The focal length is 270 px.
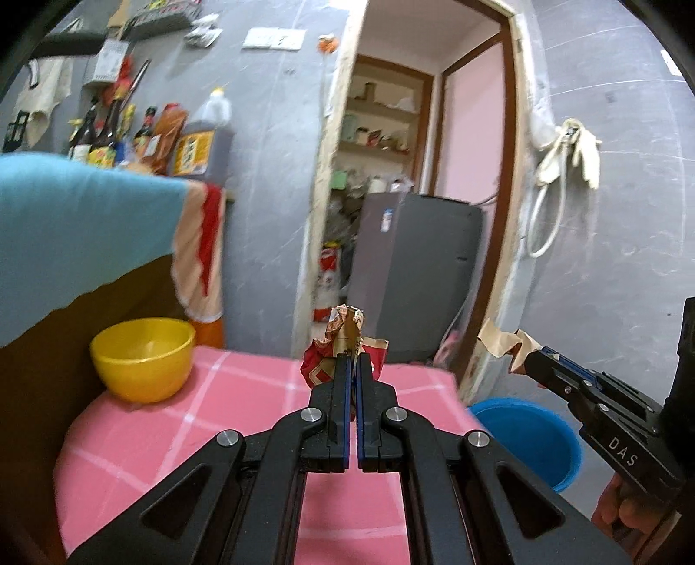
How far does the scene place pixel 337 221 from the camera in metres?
1.670

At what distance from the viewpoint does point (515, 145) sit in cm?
76.4

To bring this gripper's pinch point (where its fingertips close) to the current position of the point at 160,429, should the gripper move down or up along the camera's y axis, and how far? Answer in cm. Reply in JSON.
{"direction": "down", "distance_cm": 10.1}

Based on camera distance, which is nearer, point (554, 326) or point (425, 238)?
point (554, 326)

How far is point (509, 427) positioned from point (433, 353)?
0.915 meters

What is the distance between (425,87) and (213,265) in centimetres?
217.7

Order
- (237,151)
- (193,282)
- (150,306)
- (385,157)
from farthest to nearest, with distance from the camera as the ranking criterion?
(385,157), (237,151), (193,282), (150,306)

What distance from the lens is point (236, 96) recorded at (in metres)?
0.528

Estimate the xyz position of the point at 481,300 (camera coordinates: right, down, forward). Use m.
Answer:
(0.534, 0.030, 0.982)

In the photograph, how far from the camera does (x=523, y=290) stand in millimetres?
878

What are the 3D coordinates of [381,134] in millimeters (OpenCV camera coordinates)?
(250, -1239, 1815)

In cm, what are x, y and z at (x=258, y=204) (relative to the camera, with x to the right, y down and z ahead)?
(-23.8, -23.1, 64.3)

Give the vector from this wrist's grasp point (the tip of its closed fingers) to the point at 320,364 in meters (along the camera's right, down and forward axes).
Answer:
(-0.015, 0.002, 0.003)

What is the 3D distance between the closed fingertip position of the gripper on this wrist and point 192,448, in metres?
0.197

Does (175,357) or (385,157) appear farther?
(385,157)

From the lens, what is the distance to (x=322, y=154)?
64.2 centimetres

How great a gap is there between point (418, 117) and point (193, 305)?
6.917 ft

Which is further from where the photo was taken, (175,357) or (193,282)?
(193,282)

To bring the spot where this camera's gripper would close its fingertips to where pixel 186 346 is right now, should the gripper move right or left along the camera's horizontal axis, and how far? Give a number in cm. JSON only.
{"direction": "left", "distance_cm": 17.3}

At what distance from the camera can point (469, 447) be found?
6.0 cm

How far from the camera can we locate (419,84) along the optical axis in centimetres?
166.2

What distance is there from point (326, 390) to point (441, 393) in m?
0.301

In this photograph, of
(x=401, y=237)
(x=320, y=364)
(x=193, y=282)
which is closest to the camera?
(x=320, y=364)

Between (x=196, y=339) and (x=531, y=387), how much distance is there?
1.087m

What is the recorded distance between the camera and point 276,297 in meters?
0.733

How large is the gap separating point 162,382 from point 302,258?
0.541 m

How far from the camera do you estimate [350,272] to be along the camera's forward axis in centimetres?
173.3
